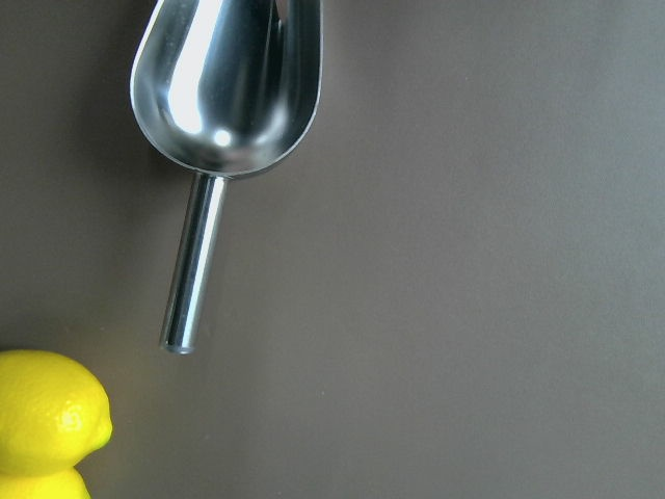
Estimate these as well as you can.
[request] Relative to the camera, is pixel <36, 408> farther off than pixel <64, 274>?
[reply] nope
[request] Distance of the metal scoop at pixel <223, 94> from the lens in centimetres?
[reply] 27.6 centimetres
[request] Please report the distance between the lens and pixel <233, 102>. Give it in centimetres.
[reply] 27.7 centimetres
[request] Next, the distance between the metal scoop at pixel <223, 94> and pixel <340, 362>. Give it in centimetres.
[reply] 17.9 centimetres
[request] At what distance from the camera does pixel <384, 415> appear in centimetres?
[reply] 31.6 centimetres
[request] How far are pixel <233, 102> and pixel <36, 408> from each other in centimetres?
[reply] 19.9 centimetres
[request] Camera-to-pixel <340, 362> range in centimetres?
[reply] 31.2 centimetres
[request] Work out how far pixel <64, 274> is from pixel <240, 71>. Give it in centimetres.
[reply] 16.9 centimetres
